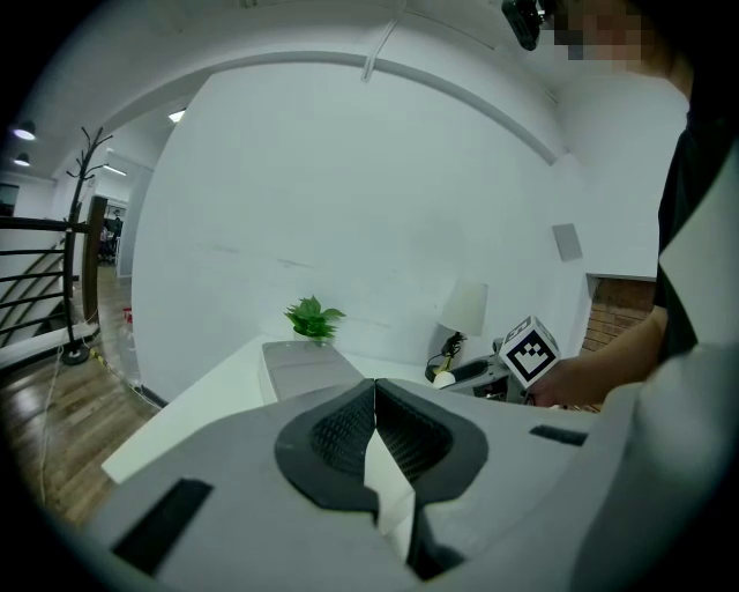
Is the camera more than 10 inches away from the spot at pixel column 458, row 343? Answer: yes
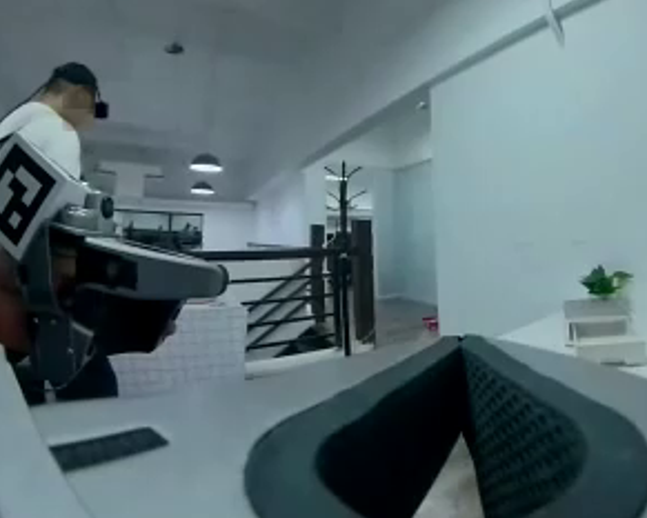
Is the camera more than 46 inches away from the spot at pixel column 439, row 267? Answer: yes
